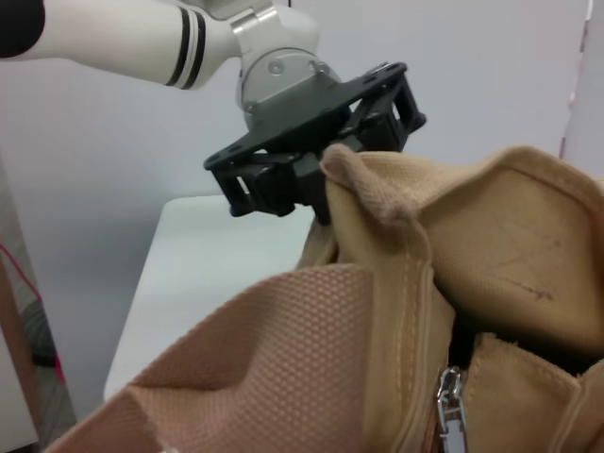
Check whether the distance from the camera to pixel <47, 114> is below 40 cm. No.
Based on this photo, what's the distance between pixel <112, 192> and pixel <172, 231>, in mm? 135
